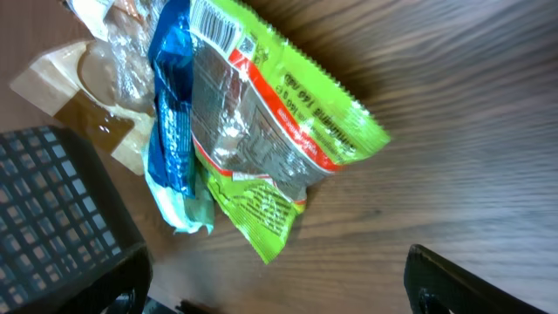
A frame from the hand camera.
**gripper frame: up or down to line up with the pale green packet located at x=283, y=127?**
up

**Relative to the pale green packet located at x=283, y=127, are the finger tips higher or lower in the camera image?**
lower

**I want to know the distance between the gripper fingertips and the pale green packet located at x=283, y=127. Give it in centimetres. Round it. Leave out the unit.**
8

